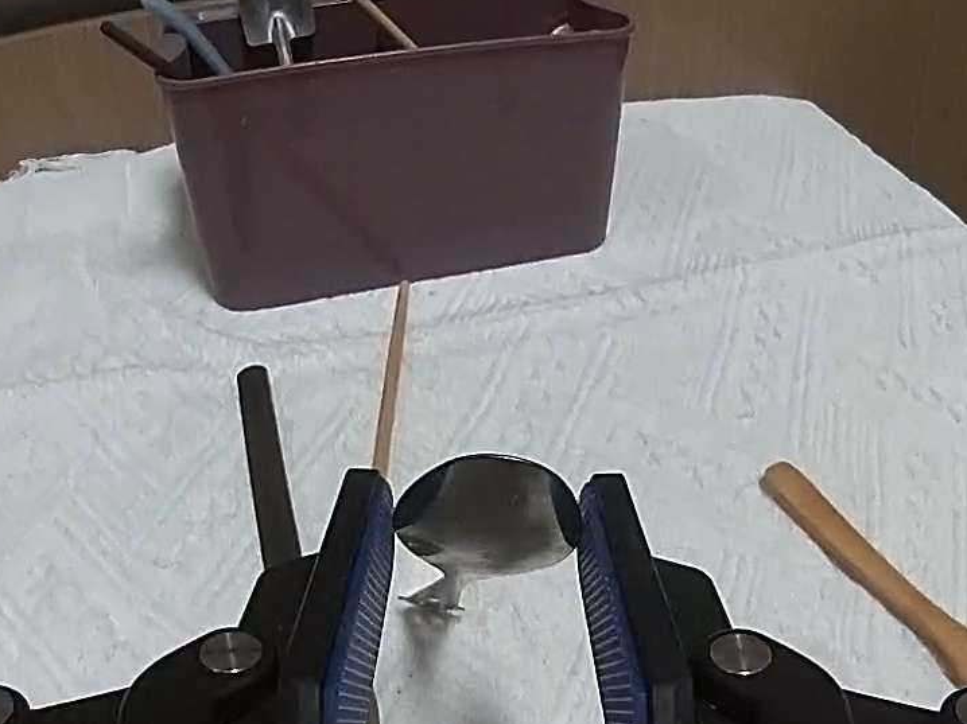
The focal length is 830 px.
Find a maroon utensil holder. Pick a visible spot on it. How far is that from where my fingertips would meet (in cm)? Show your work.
Where the fingertips would meet: at (478, 489), depth ≈ 13.1 cm
Maroon utensil holder: at (368, 163), depth ≈ 31.6 cm
Ahead = object depth - fingertip depth = 31.6 - 13.1 = 18.5 cm
Right of the fingertips ≈ -4.3 cm
Down from the fingertips ≈ -7.7 cm
Distance = √(ahead² + right² + down²) = √(18.5² + (-4.3)² + (-7.7)²) = 20.5 cm
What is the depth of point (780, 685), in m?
0.07
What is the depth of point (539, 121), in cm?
32.8
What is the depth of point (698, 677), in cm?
7.8
